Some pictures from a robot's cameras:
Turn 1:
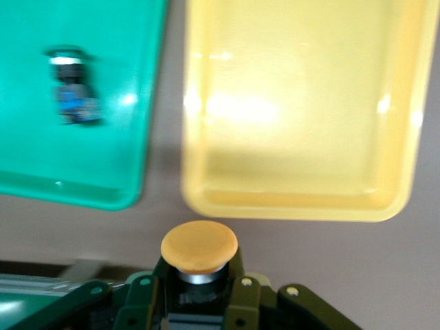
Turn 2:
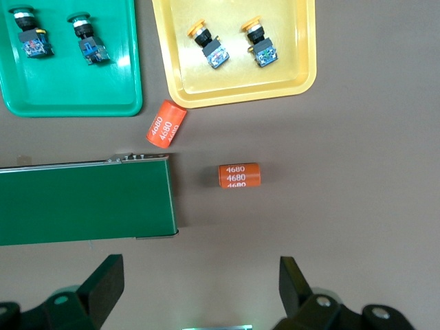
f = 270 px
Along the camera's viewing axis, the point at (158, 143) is 50 cm out.
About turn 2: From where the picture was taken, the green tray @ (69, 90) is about 50 cm away.
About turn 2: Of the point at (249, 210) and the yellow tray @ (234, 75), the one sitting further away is the point at (249, 210).
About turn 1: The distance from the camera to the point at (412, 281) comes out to 36 cm.
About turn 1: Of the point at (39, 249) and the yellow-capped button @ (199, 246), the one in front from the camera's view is the yellow-capped button @ (199, 246).
